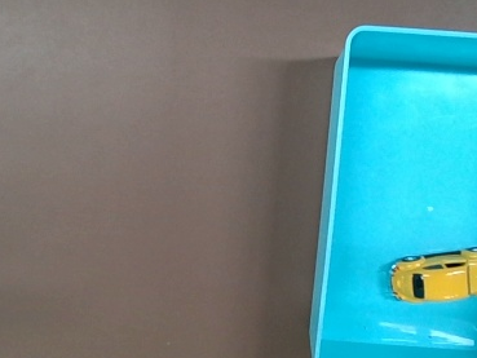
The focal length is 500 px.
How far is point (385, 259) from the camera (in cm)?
52.8
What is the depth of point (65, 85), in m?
0.506
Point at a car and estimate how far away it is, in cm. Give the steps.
Pixel: (442, 275)
Edges: (440, 254), (447, 300)
Size in pixels = sqrt((447 - 440)^2 + (300 - 254)^2) = 47 px
True size ≈ 4.6 cm
Distance = focal length * true size / size in pixels = 500 * 4.6 / 47 = 48.9 cm
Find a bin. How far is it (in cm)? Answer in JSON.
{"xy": [327, 216], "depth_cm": 44.3}
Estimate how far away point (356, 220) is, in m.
0.522
